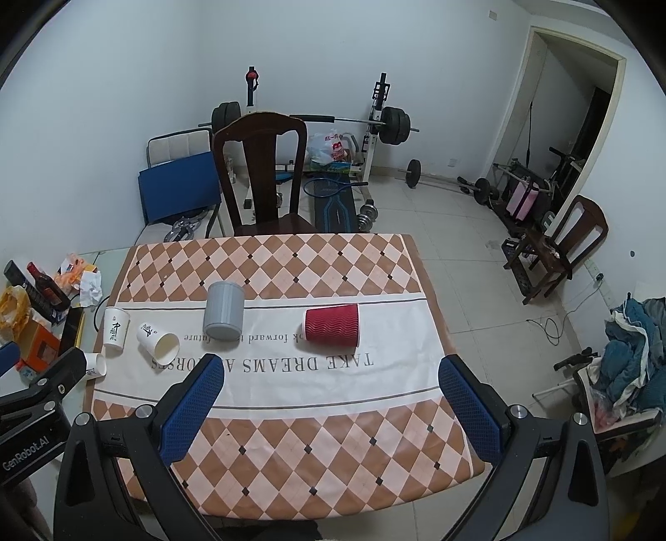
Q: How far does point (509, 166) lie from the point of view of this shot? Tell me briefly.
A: The camera is 2.29 m from point (509, 166).
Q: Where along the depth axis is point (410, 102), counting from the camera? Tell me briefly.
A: About 1.91 m from the camera.
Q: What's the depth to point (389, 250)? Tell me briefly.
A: Maybe 0.75 m.
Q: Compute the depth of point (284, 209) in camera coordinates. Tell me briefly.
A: 1.90 m from the camera.
